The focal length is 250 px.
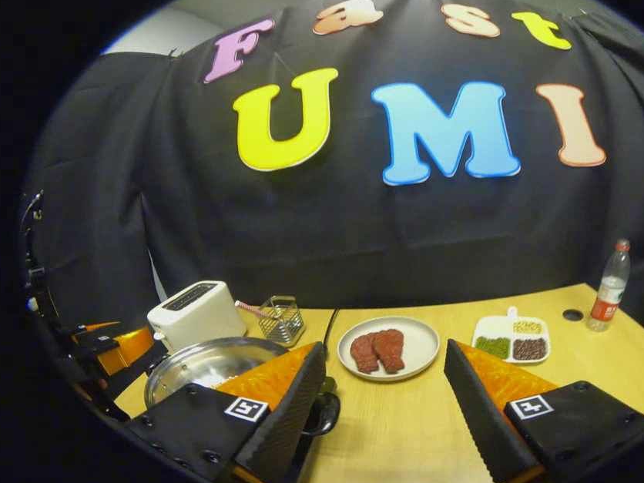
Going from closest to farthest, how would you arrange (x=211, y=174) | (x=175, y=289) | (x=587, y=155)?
1. (x=587, y=155)
2. (x=211, y=174)
3. (x=175, y=289)

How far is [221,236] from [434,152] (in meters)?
0.697

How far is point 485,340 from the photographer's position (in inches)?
14.85

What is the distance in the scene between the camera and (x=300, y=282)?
74.0 centimetres

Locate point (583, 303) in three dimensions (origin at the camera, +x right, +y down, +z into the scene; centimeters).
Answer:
(65.7, 19.1, 34.7)

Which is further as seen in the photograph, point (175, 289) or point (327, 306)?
point (175, 289)

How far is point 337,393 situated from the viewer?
365 mm

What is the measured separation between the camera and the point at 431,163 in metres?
0.532

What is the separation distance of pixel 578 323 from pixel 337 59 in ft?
3.328

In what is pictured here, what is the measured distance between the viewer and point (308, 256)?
0.707m

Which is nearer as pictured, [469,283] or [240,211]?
[469,283]

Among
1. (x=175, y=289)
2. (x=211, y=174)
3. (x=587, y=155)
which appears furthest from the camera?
(x=175, y=289)

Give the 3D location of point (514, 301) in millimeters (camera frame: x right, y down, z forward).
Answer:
(499, 188, 493)

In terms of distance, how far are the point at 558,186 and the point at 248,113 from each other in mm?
934

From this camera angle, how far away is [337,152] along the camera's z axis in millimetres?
603

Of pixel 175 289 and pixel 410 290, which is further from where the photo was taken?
pixel 175 289

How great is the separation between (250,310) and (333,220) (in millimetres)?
331

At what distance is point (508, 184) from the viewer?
473 millimetres

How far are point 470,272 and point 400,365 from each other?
354 millimetres

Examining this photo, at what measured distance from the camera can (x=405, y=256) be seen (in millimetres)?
615

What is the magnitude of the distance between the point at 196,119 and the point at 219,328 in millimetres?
781

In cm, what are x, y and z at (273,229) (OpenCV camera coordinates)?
(-14.6, -4.0, 72.3)

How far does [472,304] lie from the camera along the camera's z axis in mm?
545
